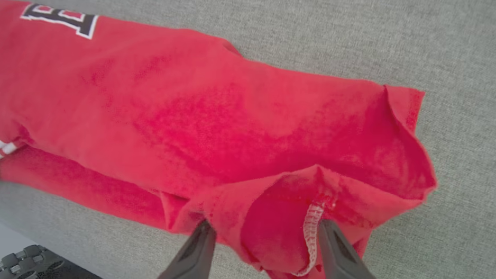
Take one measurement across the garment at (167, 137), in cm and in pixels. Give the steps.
Real size ≈ 12.4 cm
Edges: (145, 222), (195, 31)
Size in pixels = √((195 − 145)² + (222 − 31)²) = 197 px
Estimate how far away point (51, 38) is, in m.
0.164
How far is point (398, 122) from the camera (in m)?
0.118
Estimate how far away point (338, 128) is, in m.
0.126
